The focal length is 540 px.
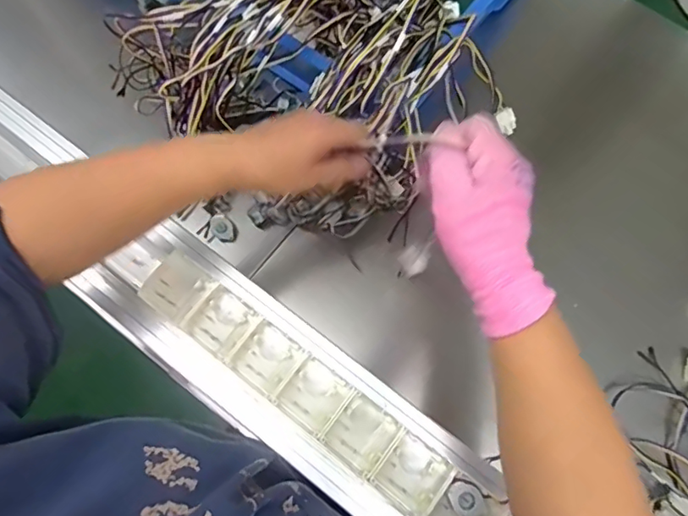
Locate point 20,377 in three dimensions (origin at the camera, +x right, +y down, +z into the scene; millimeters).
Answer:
(-173, 64, 287)

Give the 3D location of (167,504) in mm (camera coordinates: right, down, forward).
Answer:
(-91, 127, 276)

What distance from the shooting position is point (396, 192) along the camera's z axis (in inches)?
24.07

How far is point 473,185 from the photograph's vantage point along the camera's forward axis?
344 mm

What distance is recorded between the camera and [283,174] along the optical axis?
0.412m

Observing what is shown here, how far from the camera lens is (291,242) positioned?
757 mm

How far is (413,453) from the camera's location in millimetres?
453

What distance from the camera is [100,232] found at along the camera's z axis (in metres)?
0.362

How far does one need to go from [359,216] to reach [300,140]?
23.8cm

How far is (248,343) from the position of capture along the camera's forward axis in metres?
0.456

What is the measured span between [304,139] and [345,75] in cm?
18.3

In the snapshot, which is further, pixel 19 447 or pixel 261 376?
pixel 261 376

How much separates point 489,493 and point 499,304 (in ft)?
0.604

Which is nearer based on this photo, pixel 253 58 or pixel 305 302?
pixel 253 58

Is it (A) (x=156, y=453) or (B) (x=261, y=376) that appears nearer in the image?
(A) (x=156, y=453)

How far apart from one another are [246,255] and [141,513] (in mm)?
463

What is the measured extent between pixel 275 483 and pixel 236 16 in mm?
445

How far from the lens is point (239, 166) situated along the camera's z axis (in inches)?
15.51

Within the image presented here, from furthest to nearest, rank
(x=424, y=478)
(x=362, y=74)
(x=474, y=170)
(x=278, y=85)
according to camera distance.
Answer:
1. (x=278, y=85)
2. (x=362, y=74)
3. (x=424, y=478)
4. (x=474, y=170)

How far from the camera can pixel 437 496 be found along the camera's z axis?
0.420 metres

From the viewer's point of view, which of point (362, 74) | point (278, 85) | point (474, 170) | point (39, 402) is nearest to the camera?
point (39, 402)

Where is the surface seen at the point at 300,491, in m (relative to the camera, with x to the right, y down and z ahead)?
(-0.028, 0.154, 0.354)
